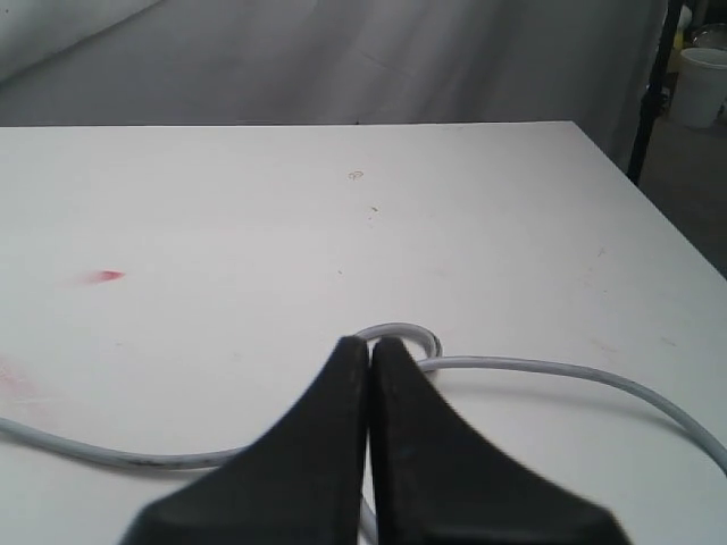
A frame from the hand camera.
<question>Determine whether the surface at x=676, y=428 is located at a distance greater than 20 cm from the camera. True or false?</question>
<answer>True</answer>
<question>quick q: the surface at x=72, y=182 farther from cam than the surface at x=151, y=260? True or false?</question>
<answer>True</answer>
<question>The surface at x=151, y=260 and the surface at x=22, y=241: distance?</question>
<answer>Approx. 12 cm</answer>
